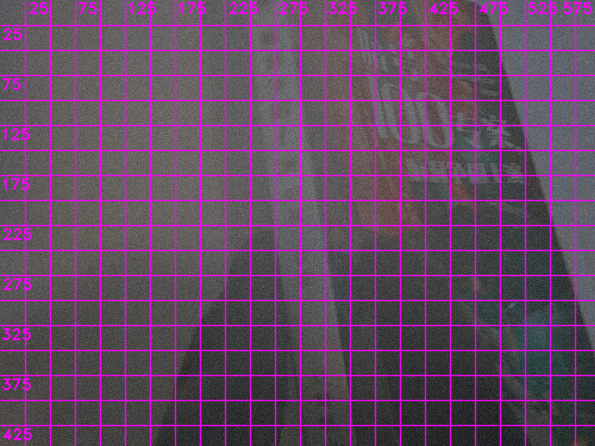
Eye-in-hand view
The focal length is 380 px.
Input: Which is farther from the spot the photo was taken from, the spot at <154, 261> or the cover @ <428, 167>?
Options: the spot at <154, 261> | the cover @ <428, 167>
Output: the cover @ <428, 167>
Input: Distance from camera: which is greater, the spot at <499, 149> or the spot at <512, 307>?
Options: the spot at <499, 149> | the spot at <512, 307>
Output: the spot at <499, 149>
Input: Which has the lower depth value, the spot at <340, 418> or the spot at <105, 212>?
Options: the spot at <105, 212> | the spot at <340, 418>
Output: the spot at <340, 418>
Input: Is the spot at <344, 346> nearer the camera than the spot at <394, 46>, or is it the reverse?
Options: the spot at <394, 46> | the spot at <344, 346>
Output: the spot at <344, 346>
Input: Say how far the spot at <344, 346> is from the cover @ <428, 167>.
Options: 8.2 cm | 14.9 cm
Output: 8.2 cm
